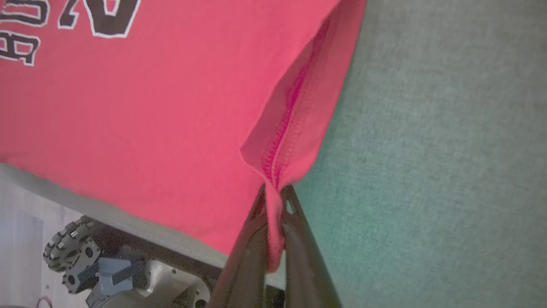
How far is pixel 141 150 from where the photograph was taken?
0.530 feet

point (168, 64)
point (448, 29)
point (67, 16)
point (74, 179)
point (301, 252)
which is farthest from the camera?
point (74, 179)

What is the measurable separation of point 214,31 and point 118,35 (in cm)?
8.0

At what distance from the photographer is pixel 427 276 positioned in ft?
0.420

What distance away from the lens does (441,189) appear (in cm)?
11.8

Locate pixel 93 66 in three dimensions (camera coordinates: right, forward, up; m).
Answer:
(-0.141, 0.159, 0.082)

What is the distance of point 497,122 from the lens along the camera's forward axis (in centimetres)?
10.7

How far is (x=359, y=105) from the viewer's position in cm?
12.3

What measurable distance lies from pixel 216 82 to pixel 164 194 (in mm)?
97

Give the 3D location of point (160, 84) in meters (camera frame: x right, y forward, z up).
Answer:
(-0.079, 0.146, 0.061)

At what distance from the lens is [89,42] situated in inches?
6.16

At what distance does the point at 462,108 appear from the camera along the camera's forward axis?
0.111 m

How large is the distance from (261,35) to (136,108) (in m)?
0.107

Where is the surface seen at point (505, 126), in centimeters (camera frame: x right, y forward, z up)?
(12.4, 10.6, 2.4)

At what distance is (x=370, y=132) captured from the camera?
12.3 cm

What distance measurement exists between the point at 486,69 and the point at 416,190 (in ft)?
0.241

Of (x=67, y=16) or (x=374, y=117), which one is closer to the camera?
(x=374, y=117)

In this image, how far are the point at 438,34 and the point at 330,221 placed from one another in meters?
0.123

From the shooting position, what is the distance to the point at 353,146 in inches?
4.97

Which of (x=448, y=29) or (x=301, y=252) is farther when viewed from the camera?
(x=448, y=29)

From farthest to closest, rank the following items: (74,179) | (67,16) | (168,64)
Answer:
1. (74,179)
2. (67,16)
3. (168,64)

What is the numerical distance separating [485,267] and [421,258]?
34mm

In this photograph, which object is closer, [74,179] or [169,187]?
[169,187]
